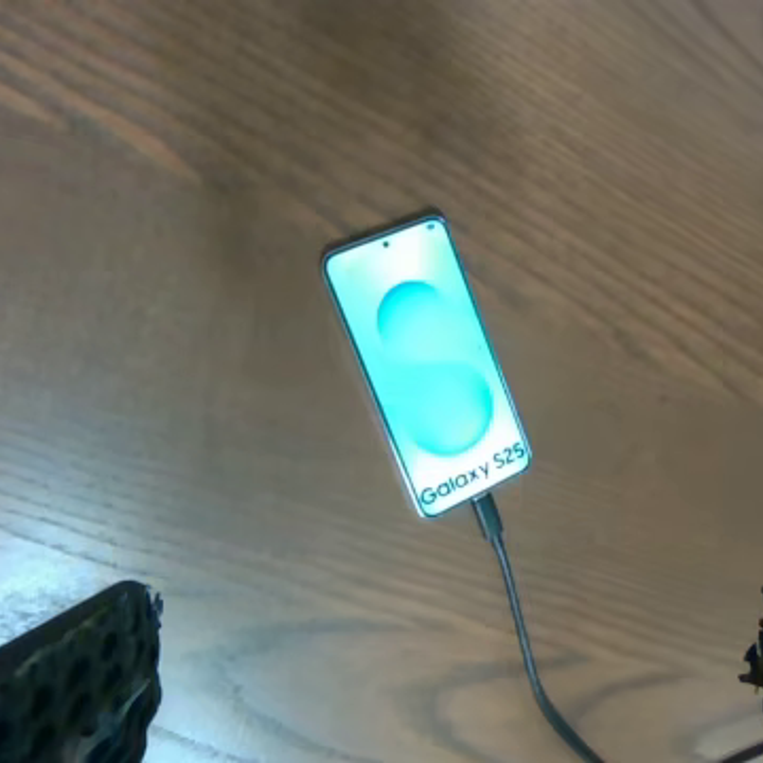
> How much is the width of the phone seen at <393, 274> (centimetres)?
6.8 cm
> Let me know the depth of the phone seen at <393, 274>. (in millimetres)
348 mm
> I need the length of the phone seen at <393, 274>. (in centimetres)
14.5 cm
